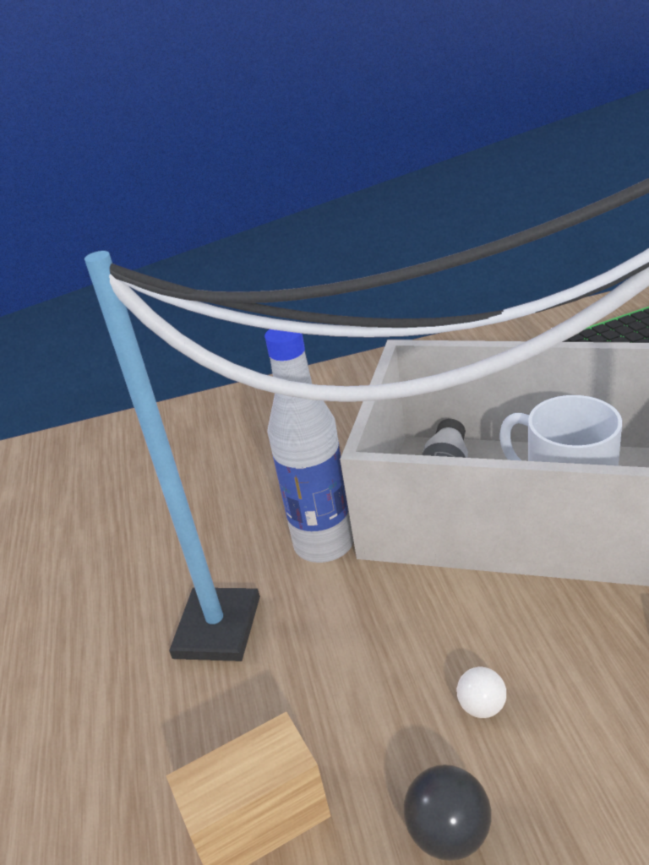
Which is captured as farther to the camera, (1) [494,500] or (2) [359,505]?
(2) [359,505]

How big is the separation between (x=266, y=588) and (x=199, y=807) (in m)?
0.255

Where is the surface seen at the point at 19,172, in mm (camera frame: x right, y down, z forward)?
(-1127, -961, 3042)

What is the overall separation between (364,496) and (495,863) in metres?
0.303

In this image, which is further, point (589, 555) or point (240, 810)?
point (589, 555)

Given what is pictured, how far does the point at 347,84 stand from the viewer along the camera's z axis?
3549 millimetres

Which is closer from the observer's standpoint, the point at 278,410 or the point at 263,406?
the point at 278,410

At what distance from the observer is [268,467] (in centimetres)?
90.7

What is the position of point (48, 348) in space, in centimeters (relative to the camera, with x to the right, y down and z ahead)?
(-99.4, -30.3, 296.3)

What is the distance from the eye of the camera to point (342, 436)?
934mm

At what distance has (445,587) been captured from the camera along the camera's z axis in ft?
2.391

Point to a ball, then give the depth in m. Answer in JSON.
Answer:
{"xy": [481, 692], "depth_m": 0.599}

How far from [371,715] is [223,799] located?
0.149m

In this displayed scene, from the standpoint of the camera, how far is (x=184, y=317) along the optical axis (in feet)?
9.880

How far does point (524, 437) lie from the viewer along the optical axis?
2.858ft

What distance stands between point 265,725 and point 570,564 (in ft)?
0.990

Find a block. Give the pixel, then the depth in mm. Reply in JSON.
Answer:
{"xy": [250, 794], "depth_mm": 526}

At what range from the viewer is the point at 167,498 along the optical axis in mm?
631

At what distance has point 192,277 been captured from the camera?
3289 mm
